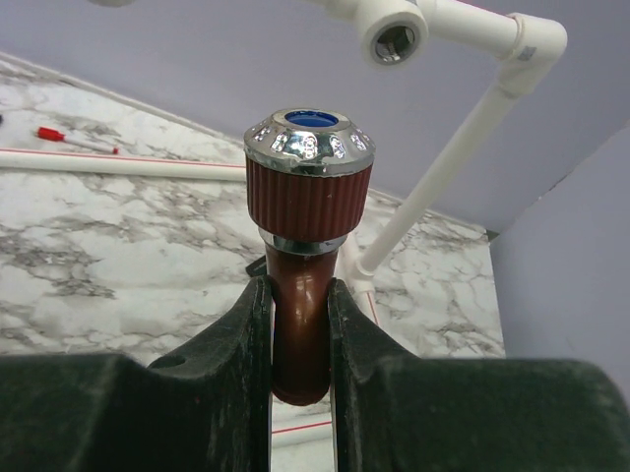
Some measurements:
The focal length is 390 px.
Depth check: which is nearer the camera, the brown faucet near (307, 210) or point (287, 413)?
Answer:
brown faucet near (307, 210)
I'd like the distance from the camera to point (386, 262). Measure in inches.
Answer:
24.5
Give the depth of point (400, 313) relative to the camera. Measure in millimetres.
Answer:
574
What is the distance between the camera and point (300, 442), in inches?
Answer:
16.9
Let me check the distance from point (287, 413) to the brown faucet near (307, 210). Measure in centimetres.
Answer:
39.9
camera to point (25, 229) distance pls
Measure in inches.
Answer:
18.3
